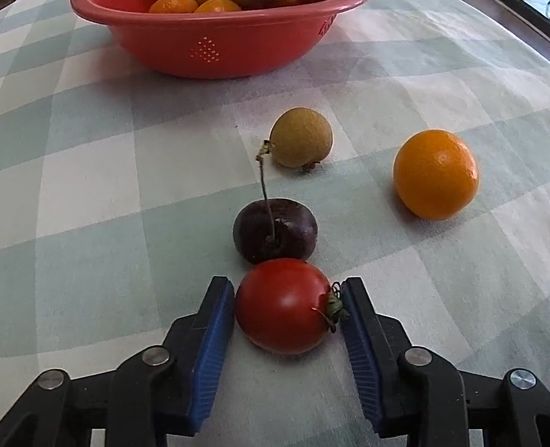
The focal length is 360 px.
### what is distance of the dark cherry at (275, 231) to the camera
12.3 cm

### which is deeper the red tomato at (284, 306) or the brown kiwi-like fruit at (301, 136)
the brown kiwi-like fruit

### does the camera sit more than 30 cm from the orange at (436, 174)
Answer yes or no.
no

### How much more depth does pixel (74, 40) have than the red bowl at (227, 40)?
7.6 cm

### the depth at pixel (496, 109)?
20.4 cm

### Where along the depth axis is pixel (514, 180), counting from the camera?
17.1 cm

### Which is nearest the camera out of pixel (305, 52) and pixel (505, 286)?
pixel (505, 286)

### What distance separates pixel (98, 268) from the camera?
13.4 cm

